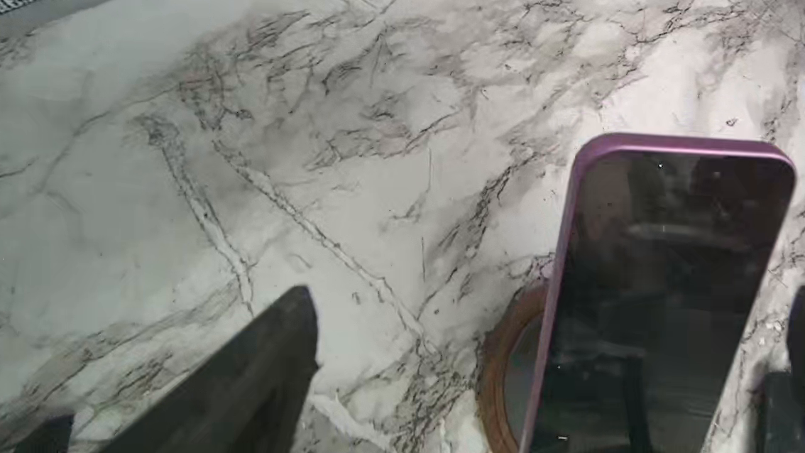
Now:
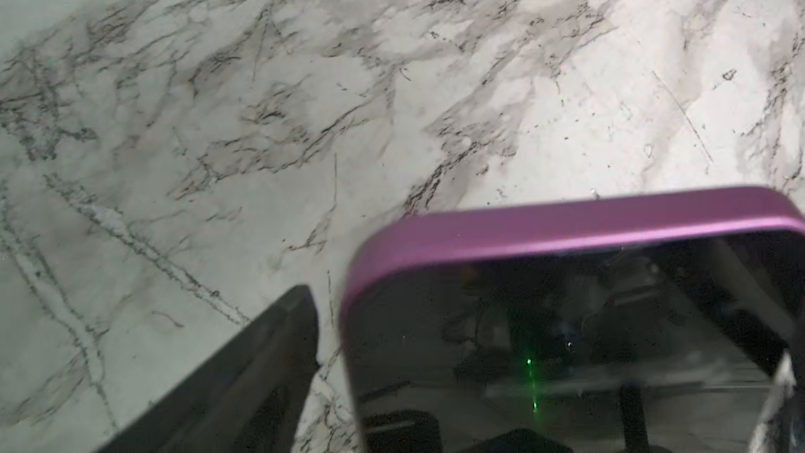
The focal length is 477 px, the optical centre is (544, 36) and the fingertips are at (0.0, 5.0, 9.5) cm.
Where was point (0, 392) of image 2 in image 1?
[176, 300]
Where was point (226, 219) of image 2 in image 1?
[347, 190]
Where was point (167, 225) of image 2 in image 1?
[302, 189]
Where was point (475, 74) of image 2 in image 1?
[538, 100]
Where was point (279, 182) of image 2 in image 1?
[387, 166]
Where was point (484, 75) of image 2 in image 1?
[544, 102]
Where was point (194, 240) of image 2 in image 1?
[322, 202]
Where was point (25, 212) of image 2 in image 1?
[198, 167]
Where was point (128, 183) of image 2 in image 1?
[274, 154]
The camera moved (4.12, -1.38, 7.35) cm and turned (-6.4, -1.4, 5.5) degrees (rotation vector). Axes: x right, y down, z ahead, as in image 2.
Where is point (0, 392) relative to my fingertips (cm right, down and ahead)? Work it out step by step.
Same point in image 1: (176, 300)
Lens distortion: small
Without the rotation = (176, 300) rotated by (6.4, 1.4, -5.5) degrees = (236, 261)
Shift in x = 236 - 0 = 236 px
Pixels from centre = 236 - 544 = -308 px
Depth = (focal length * move right - pixels from centre * move ahead) / shift = (477 * 4.12 - (-308) * 7.35) / 236 = (1965.24 - (-2263.8)) / 236 = 4229.04 / 236 = 17.9 cm
Right of the camera ~ -20.5 cm
Down from the camera ~ 12.5 cm
From the fingertips = (right, down, depth) - fingertips = (-20.5, 12.5, 17.9) - (0.0, 5.0, 9.5) = (-20.5, 7.5, 8.4) cm
If I closed now, would that point be between the fingertips? no
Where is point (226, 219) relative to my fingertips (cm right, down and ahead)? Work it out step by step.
Same point in image 1: (347, 190)
Lens distortion: small
Without the rotation = (347, 190) rotated by (6.4, 1.4, -5.5) degrees = (379, 149)
Shift in x = 379 - 226 = 153 px
Pixels from centre = 379 - 544 = -165 px
Depth = (focal length * move right - pixels from centre * move ahead) / shift = (477 * 4.12 - (-165) * 7.35) / 153 = (1965.24 - (-1212.75)) / 153 = 3177.99 / 153 = 20.8 cm
Right of the camera ~ -13.9 cm
Down from the camera ~ 7.5 cm
From the fingertips = (right, down, depth) - fingertips = (-13.9, 7.5, 20.8) - (0.0, 5.0, 9.5) = (-13.9, 2.5, 11.3) cm
If I closed now, would that point be between the fingertips? no
